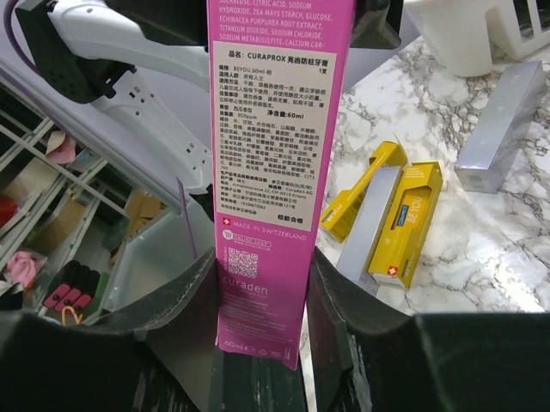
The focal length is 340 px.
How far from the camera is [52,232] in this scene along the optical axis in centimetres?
228.9

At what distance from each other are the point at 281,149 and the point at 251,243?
36mm

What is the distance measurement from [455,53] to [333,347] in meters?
0.54

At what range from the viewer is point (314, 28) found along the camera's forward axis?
82mm

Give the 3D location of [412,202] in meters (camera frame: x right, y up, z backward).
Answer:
(0.165, 0.006, -0.413)

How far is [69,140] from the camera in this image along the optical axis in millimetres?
2242

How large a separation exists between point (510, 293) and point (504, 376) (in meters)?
0.35

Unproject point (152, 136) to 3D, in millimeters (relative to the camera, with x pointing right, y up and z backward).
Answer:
(-171, 98, -461)

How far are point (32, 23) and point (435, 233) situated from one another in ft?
1.57

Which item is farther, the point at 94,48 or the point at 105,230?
the point at 105,230

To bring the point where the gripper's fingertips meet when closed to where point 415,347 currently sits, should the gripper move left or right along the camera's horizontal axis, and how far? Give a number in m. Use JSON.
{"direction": "right", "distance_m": 0.020}

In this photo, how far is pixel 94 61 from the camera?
37.8 centimetres

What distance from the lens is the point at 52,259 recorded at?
2.20 m

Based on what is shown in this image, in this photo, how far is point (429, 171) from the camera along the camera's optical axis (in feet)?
1.36

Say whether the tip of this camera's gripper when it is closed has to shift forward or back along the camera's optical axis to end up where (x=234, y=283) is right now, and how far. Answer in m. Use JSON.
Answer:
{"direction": "back", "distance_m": 0.022}

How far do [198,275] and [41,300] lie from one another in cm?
218.2

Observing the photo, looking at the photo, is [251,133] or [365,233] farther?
[365,233]

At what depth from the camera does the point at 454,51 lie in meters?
0.48

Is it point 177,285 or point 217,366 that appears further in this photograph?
point 217,366

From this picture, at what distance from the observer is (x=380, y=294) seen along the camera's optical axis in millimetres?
394

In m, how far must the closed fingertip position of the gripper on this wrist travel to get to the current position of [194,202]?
0.78

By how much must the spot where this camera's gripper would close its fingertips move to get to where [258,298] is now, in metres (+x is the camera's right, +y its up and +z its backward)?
(-0.001, -0.015, 0.021)

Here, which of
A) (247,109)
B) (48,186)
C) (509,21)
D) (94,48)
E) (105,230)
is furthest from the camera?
(105,230)

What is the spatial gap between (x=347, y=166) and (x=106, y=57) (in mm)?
386

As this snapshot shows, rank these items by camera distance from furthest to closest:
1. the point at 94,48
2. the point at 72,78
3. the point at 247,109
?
the point at 72,78
the point at 94,48
the point at 247,109

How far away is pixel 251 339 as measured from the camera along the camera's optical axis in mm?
139

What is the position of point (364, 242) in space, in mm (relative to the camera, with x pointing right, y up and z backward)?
(103, -41, -399)
